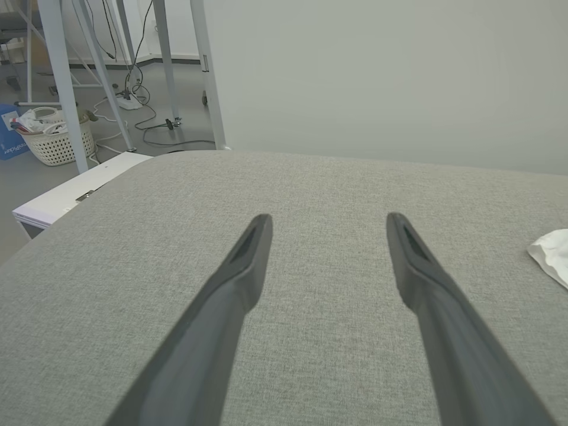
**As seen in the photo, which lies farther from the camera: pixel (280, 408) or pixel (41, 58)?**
pixel (41, 58)

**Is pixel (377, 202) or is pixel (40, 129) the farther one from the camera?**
pixel (40, 129)

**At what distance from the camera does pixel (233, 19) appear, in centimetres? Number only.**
56.5

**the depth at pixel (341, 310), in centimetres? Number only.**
21.6

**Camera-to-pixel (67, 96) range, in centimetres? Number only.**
90.8

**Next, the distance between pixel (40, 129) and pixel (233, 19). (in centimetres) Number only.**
103.1

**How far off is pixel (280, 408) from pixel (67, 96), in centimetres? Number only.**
108.7

